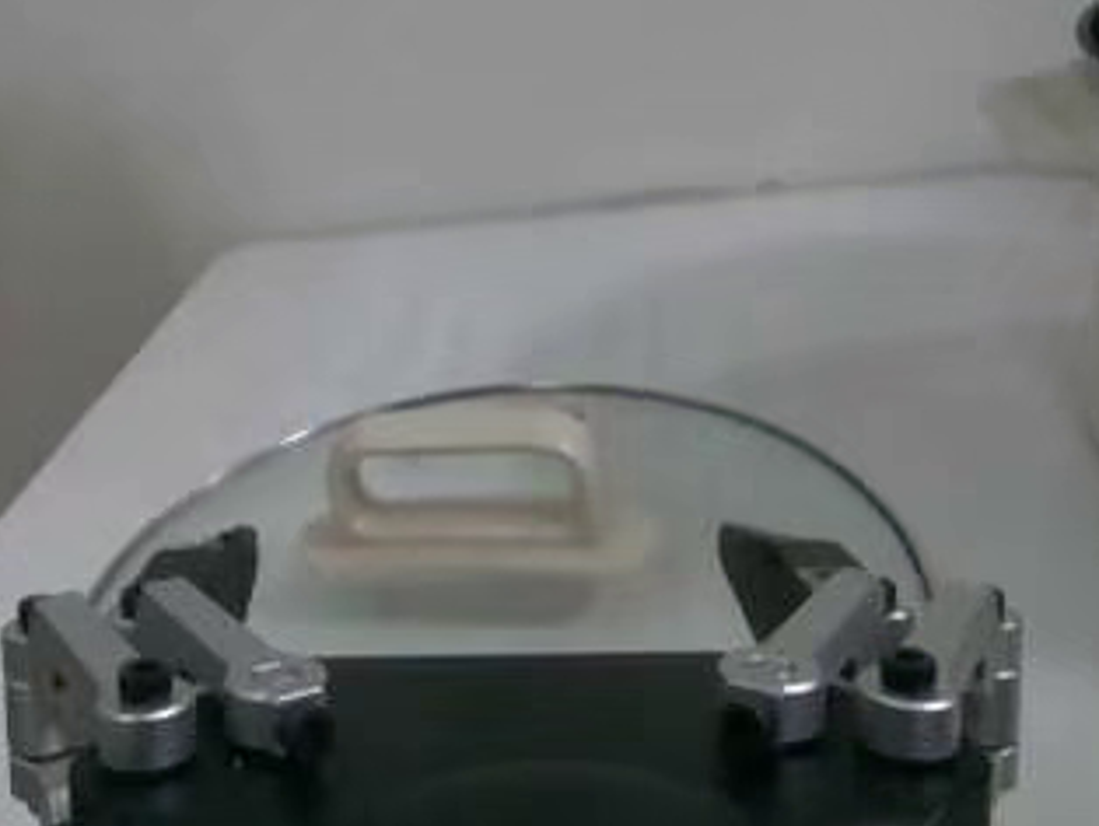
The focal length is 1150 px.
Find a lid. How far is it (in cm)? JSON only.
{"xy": [495, 519], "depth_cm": 36.8}
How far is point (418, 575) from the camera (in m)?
0.395
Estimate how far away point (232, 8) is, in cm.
71.3
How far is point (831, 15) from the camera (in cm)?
66.2
